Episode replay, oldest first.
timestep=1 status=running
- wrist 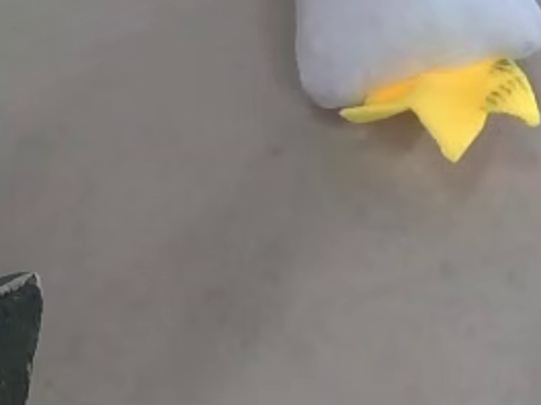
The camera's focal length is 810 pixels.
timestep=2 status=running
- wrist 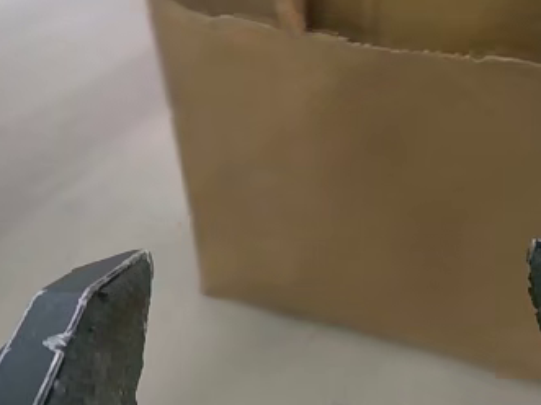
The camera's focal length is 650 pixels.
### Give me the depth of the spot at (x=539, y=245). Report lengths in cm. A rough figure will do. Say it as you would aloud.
Ten centimetres

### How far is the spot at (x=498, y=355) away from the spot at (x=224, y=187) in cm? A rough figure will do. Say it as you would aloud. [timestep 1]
Nine centimetres

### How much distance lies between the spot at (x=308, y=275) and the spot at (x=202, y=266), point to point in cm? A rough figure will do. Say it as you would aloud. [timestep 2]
Five centimetres

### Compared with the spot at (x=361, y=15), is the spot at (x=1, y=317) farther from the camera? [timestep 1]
No

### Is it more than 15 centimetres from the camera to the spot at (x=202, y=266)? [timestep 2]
Yes

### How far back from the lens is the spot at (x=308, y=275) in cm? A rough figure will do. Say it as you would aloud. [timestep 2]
Twenty-six centimetres

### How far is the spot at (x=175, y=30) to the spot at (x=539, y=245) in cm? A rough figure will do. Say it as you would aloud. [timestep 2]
Fifteen centimetres

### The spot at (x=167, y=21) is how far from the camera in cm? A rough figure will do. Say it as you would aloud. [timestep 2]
Twenty-one centimetres

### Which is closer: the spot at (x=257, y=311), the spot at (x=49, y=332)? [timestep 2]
The spot at (x=49, y=332)

